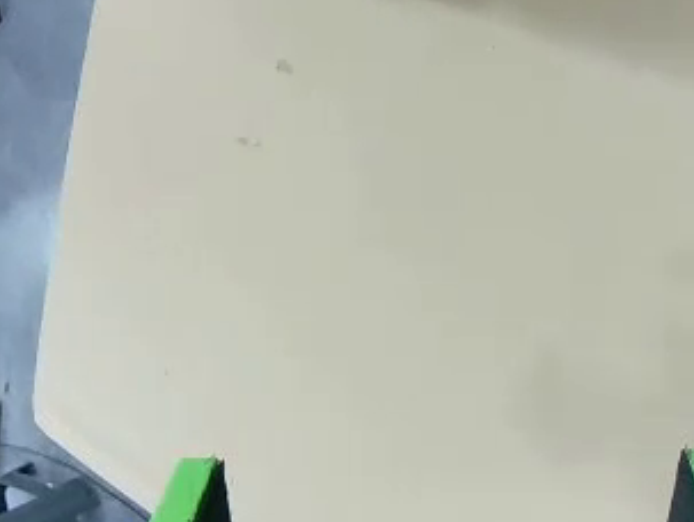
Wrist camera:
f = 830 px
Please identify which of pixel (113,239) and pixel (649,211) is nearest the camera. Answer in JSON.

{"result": "pixel (649,211)"}

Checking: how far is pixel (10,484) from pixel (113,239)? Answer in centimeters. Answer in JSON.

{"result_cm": 174.3}

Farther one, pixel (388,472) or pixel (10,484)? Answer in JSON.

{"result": "pixel (10,484)"}

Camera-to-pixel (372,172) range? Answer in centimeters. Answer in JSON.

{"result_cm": 49.0}

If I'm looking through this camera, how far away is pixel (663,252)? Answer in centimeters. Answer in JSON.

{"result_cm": 40.9}

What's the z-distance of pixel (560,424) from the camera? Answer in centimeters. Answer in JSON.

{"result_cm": 45.4}

